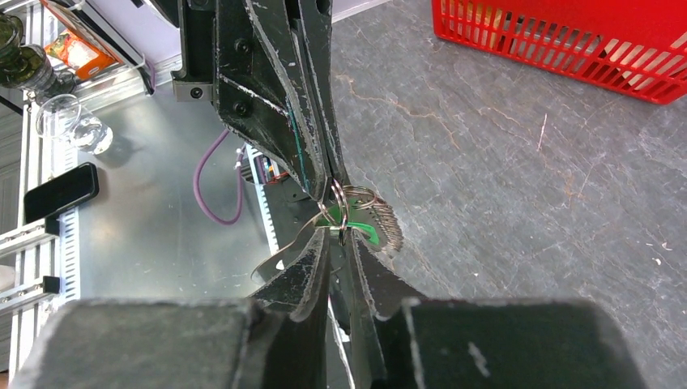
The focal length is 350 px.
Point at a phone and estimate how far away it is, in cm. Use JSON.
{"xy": [72, 188], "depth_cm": 64.6}
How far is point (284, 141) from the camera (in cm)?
15.6
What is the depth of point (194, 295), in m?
0.548
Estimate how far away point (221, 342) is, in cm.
3.1
